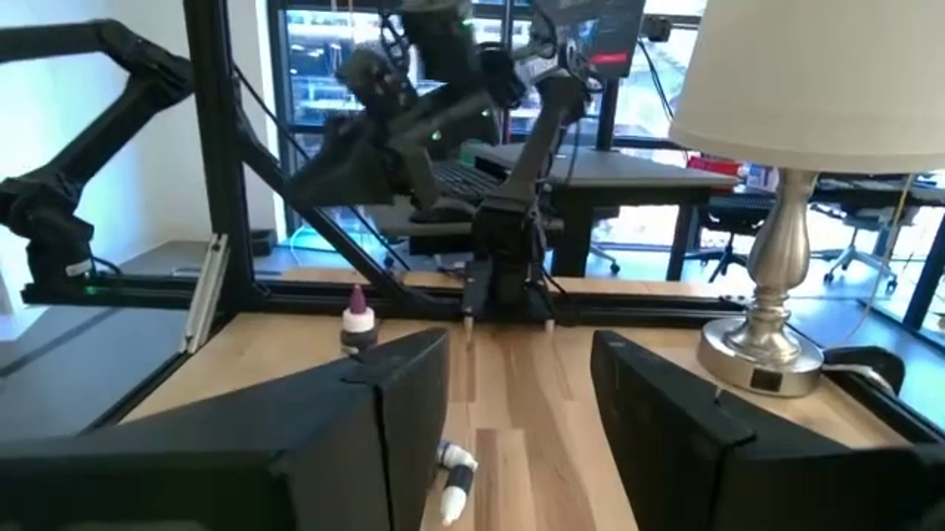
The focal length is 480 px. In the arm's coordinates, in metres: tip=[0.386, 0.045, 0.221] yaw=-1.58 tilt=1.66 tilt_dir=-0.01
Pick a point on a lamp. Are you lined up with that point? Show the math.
Lamp: pixel (812, 101)
Spot straight below the gripper: below the picture
Gap right in the picture ~ 0.250 m
Gap up in the picture ~ 0.297 m
Picture right, in the arm's axes = (cos(yaw), sin(yaw)) = (cos(-1.58), sin(-1.58)) = (-0.009, -1.000)
Picture up, in the arm's axes = (-sin(yaw), cos(yaw)) = (1.000, -0.009)
Move = gap right * picture right + gap up * picture up = 0.250 * (-0.009, -1.000) + 0.297 * (1.000, -0.009) = (0.295, -0.253) m
New position = tip + move = (0.386, 0.045) + (0.295, -0.253) = (0.681, -0.208) m
Distance to move = sqrt(0.295**2 + (-0.253)**2) = 0.389 m
Lined up (within 0.02 m)? 0.389 >= 0.02, so no
